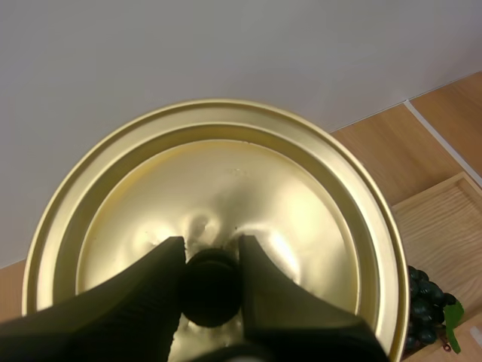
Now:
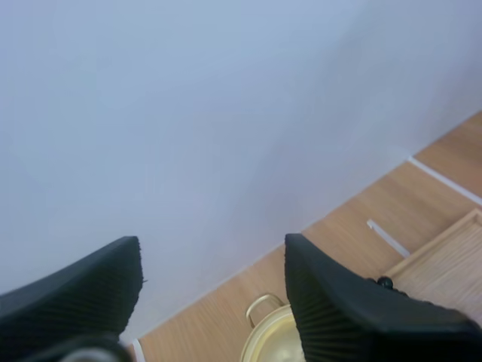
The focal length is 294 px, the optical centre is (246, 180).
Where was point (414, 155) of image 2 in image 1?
[411, 100]
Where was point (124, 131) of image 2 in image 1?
out of view
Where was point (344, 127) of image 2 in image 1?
[374, 33]
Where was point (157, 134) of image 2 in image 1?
out of view
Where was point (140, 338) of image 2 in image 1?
hidden
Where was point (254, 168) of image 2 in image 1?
[252, 54]
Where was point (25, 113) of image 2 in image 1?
out of view
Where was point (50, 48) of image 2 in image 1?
out of view
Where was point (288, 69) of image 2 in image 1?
out of view
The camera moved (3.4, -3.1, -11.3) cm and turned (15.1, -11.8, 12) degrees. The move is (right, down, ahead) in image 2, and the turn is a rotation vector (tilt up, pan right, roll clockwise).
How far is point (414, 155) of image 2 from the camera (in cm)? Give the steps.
Same point in image 1: (411, 100)
Lens distortion: small
Without the rotation = (411, 100) rotated by (-15.1, 11.8, -12) degrees = (474, 132)
Parallax in x = 474 - 414 = 60 px
Pixels from centre = 474 - 246 = 228 px
Depth = (focal length * move right - pixels from centre * move ahead) / parallax = (294 * 3.4 - 228 * (-11.3)) / 60 = (999.6 - (-2576.4)) / 60 = 3576 / 60 = 59.6 cm
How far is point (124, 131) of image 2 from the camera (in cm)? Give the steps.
Same point in image 1: out of view, so can't triangulate
Depth ~ 27.3 cm
